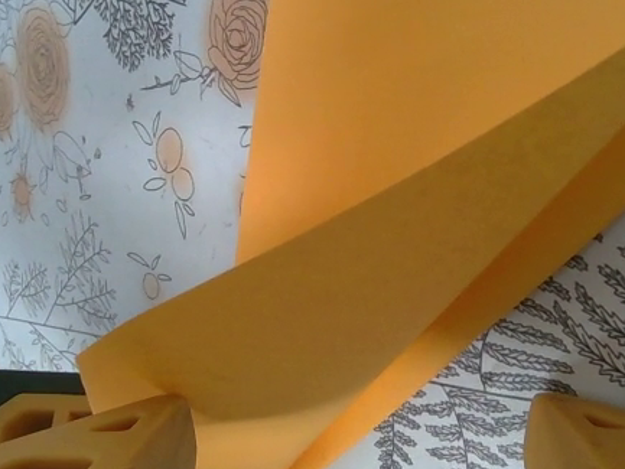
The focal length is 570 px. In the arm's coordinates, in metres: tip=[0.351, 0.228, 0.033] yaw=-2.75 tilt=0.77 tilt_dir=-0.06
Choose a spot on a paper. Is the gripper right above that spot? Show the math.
Paper: pixel (293, 331)
Where the gripper would land: (411, 393)
Gap right in the image ≈ -0.005 m
Gap up in the image ≈ 0.017 m
Image right, in the arm's axes = (cos(yaw), sin(yaw)) = (cos(-2.75), sin(-2.75)) = (-0.924, -0.382)
Image up, in the arm's axes = (-sin(yaw), cos(yaw)) = (0.382, -0.924)
Move = gap right · image right + gap up · image up = -0.005 · (-0.924, -0.382) + 0.017 · (0.382, -0.924) = (0.011, -0.014) m
Target = tip + move = (0.351, 0.228) + (0.011, -0.014) = (0.362, 0.214) m
Distance to move = √(0.011² + (-0.014)²) = 0.018 m
Lined up (within 0.02 m)? 0.018 < 0.02, so yes
